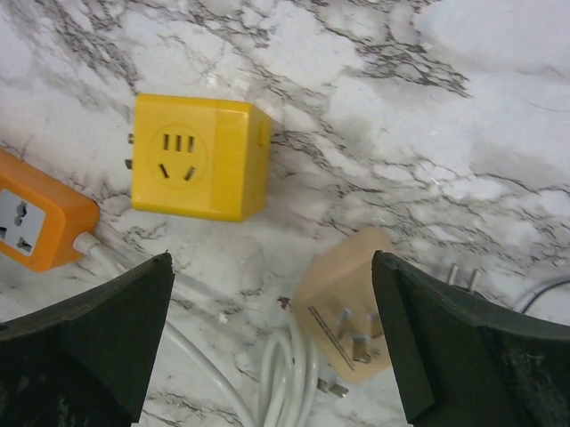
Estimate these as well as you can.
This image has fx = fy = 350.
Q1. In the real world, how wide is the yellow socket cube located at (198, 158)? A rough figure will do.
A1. 8 cm

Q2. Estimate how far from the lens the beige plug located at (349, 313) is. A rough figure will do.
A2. 17 cm

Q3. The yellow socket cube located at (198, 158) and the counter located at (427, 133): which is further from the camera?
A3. The counter

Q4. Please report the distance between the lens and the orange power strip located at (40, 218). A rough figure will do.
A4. 22 cm

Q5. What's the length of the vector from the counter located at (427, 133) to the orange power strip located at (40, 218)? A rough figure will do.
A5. 25 cm

